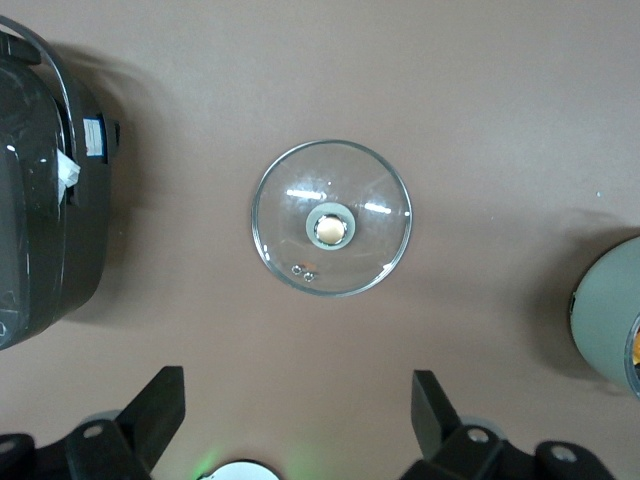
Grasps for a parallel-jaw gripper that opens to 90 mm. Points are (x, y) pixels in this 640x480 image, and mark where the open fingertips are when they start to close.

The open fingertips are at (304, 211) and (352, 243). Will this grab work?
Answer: Yes

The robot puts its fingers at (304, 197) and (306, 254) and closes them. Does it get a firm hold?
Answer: No

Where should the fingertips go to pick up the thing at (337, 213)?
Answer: [[299, 226], [360, 224]]

